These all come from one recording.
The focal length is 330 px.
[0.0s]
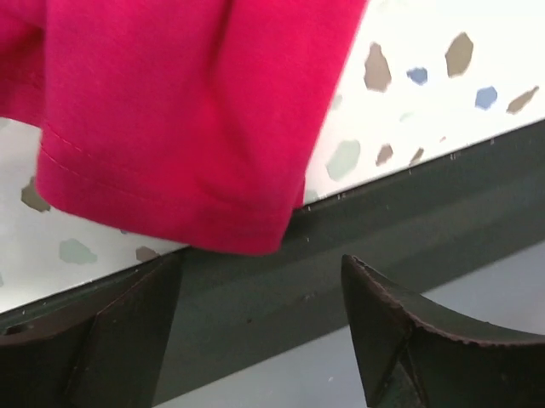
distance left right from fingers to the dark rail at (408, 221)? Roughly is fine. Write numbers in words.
Right three inches

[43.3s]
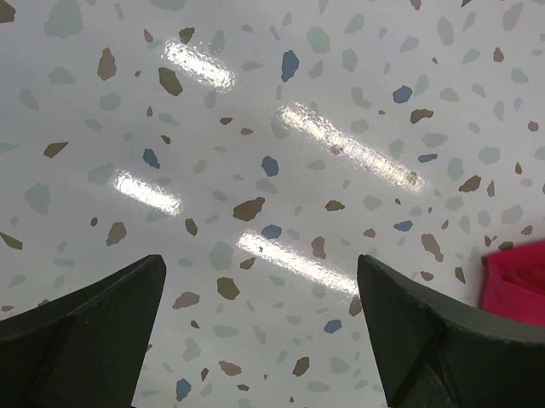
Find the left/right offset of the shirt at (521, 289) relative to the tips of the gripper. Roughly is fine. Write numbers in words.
Right eight inches

